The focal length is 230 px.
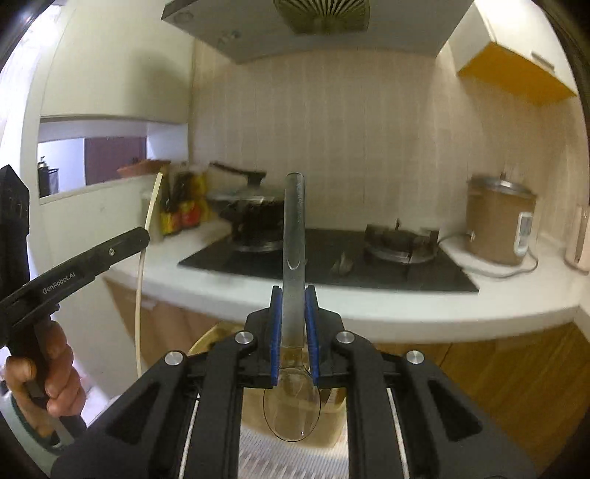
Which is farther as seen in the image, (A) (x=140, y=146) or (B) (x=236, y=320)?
(A) (x=140, y=146)

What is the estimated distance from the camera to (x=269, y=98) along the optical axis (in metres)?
0.814

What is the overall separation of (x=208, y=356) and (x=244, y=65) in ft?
3.635

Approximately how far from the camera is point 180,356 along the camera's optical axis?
2.59 inches

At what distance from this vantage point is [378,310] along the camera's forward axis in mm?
345

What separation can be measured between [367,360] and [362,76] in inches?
37.46

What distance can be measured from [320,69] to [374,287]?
2.748 feet

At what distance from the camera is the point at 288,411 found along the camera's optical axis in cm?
17.6

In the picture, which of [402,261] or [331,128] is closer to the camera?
[402,261]

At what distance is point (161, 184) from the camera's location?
0.734 meters

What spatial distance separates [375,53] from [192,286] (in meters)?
1.022

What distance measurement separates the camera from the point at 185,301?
1.436 ft

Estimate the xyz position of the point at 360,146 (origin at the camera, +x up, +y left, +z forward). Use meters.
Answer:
(0.356, -0.253, 0.787)

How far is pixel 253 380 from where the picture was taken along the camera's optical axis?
6.4cm

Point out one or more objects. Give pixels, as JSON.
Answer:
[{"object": "spoon", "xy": [292, 258]}, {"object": "utensil holder", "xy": [207, 344]}]

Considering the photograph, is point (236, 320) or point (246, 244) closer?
point (236, 320)

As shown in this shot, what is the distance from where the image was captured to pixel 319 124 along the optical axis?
802mm

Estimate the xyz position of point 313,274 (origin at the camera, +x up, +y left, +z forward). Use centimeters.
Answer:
(-7.3, -4.1, 47.3)
